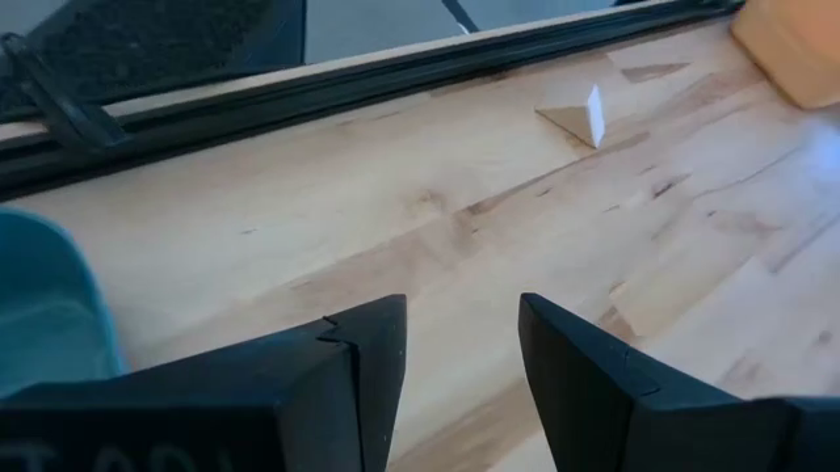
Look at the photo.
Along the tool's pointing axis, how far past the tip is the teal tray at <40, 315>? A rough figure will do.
About 0.07 m.
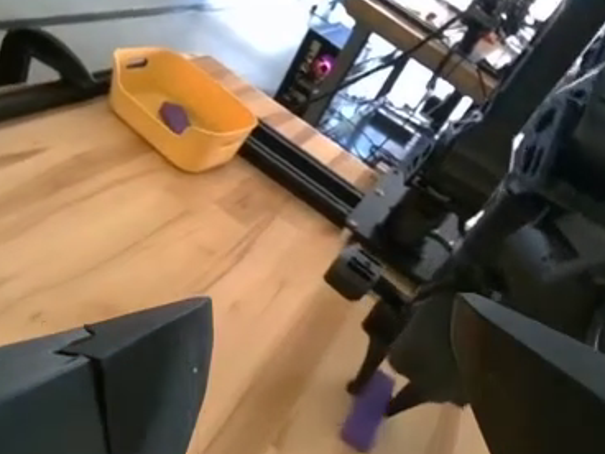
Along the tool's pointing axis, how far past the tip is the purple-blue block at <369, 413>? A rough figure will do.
About 0.24 m.
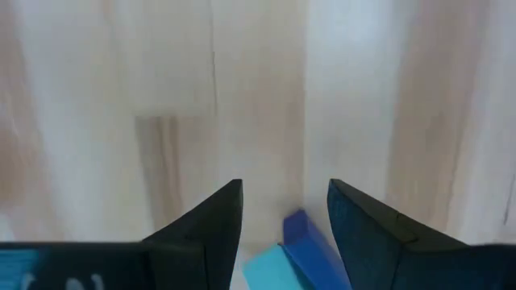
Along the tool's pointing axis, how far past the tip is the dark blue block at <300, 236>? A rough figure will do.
About 0.03 m.
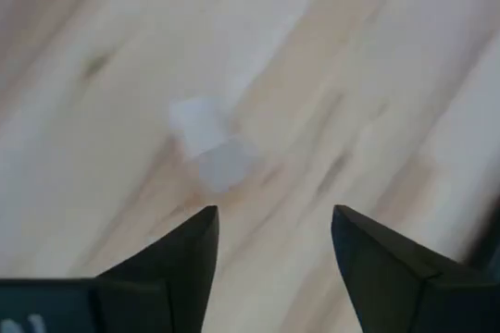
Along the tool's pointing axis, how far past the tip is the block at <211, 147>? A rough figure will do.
About 0.08 m.
